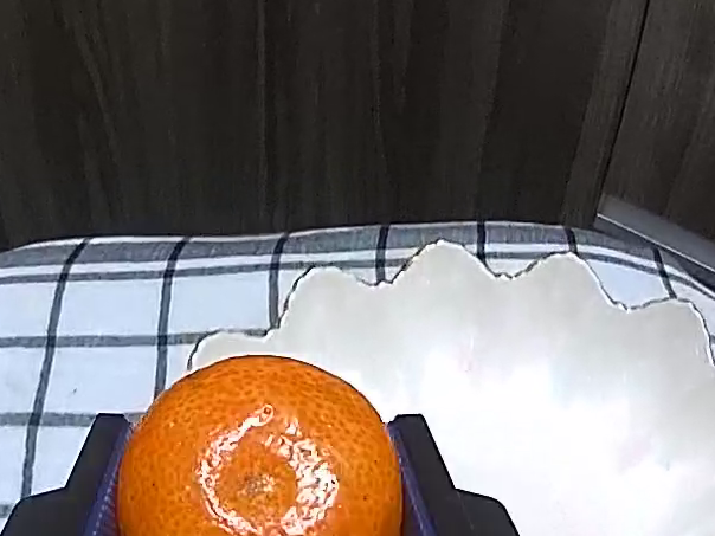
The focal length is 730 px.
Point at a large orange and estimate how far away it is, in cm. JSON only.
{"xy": [256, 497], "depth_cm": 9.2}
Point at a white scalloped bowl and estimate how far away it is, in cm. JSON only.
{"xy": [598, 417], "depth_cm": 31.6}
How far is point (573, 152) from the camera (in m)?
0.579
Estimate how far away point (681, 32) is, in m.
0.462
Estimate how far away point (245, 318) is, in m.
0.401
